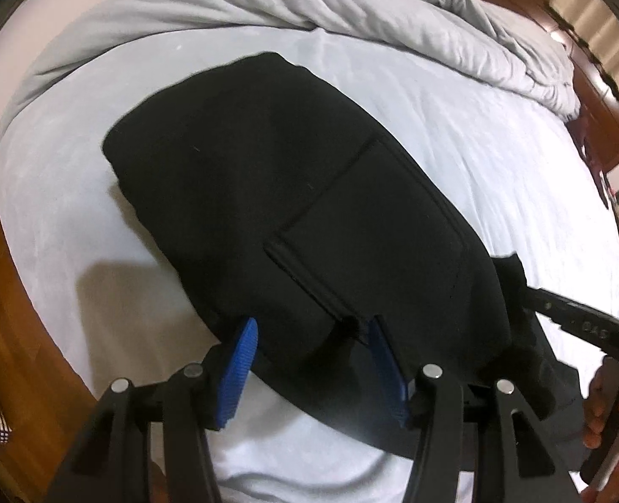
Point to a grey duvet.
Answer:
(268, 11)

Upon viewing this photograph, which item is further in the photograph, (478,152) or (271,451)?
(478,152)

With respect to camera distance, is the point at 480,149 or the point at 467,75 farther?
the point at 467,75

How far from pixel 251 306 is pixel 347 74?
30.7 centimetres

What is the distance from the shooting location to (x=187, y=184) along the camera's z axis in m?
0.124

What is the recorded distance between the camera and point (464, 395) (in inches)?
2.47

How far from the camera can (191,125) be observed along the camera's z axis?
12.8 centimetres

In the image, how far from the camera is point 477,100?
398mm

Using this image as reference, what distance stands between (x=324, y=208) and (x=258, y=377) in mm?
99

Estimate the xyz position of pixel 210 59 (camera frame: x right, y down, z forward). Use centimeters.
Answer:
(-11.6, -22.6, 22.7)

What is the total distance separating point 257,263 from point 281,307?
0.080ft

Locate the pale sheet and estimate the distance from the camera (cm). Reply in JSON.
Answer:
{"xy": [502, 149], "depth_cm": 35.6}

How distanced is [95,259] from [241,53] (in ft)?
0.908

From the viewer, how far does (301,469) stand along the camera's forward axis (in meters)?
0.117

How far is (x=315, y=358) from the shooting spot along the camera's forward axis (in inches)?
4.99

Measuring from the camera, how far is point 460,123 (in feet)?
1.079

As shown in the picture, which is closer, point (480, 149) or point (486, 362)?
point (486, 362)

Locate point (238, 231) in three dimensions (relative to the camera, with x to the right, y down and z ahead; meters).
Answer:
(-0.035, -0.010, 0.125)

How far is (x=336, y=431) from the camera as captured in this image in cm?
13.1
